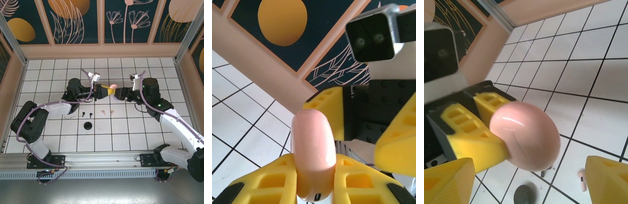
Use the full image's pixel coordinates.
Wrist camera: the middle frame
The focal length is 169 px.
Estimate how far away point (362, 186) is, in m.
0.07
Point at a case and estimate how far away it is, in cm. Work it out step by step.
Location: (312, 152)
Endpoints: (293, 157), (336, 152)
Size in pixels = √((336 - 293)² + (157 - 152)²) = 43 px
True size ≈ 2.0 cm
Depth = focal length · true size / size in pixels = 169 · 2.0 / 43 = 7.9 cm
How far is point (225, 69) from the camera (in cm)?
53.7
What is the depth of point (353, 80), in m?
0.64
